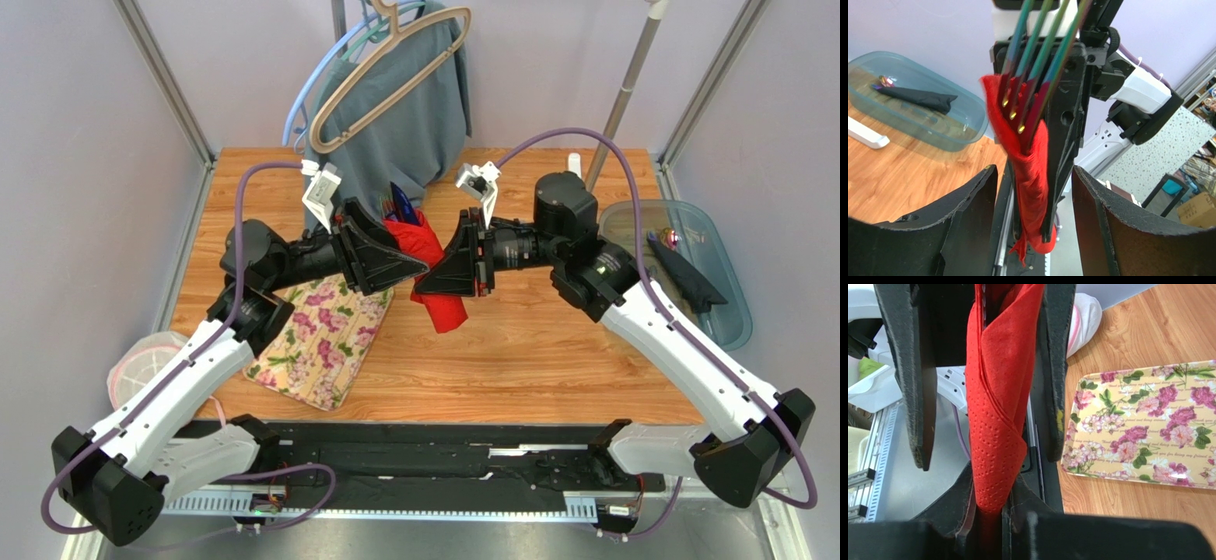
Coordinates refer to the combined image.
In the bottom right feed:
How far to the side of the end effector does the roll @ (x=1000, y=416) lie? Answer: It comes to 0.3 cm to the right.
